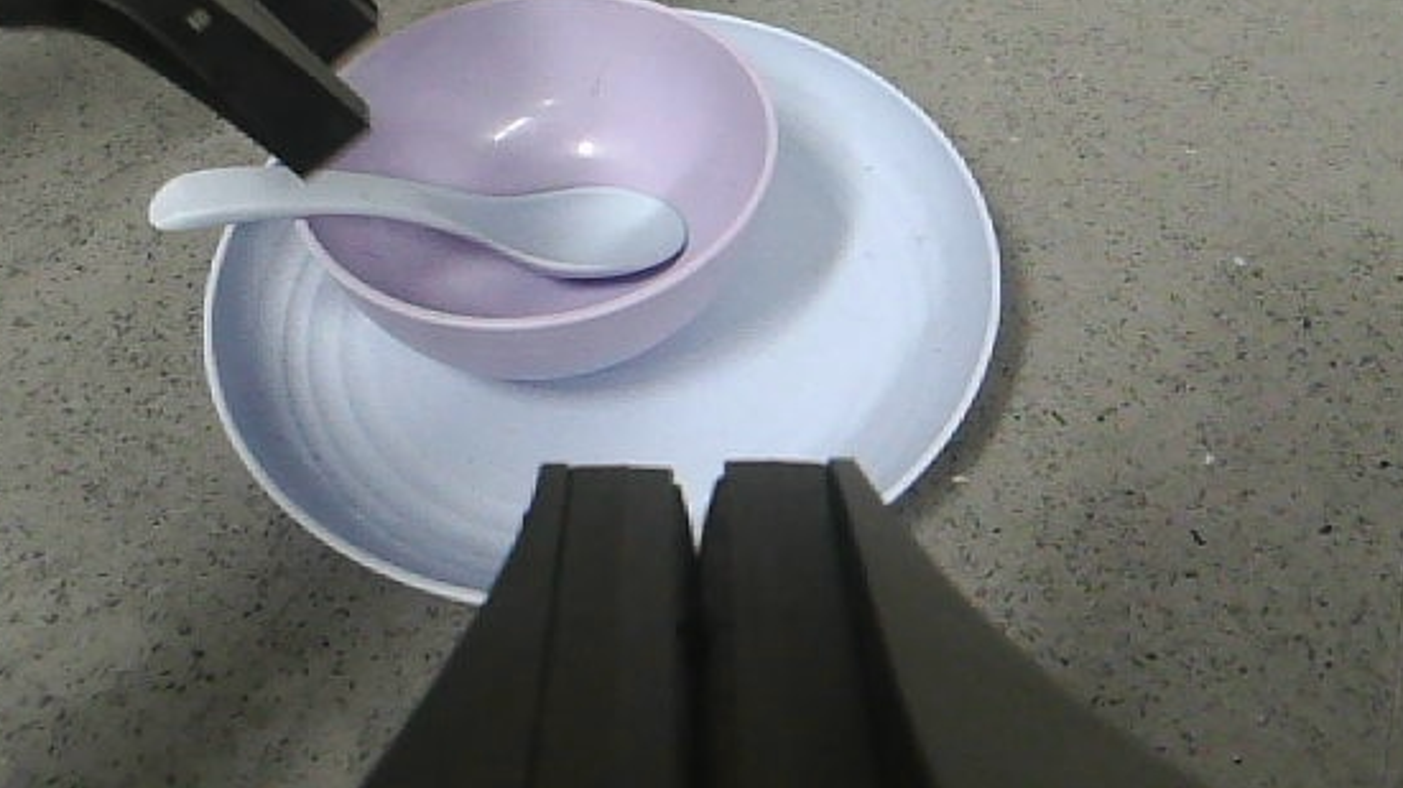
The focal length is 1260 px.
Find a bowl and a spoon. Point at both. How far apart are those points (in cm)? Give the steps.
Bowl: pixel (524, 93), depth ~ 40.3 cm
Spoon: pixel (570, 233), depth ~ 38.7 cm
Gap across the image ~ 4.7 cm
Depth gap = 40.3 - 38.7 = 1.6 cm
Straight-line distance = sqrt(gap across the image**2 + depth gap**2) = sqrt(4.7**2 + 1.6**2) = 5.0 cm
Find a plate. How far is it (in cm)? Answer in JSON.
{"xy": [845, 337], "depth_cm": 36.6}
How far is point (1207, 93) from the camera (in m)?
0.446
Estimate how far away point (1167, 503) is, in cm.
33.4
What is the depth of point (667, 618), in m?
0.092
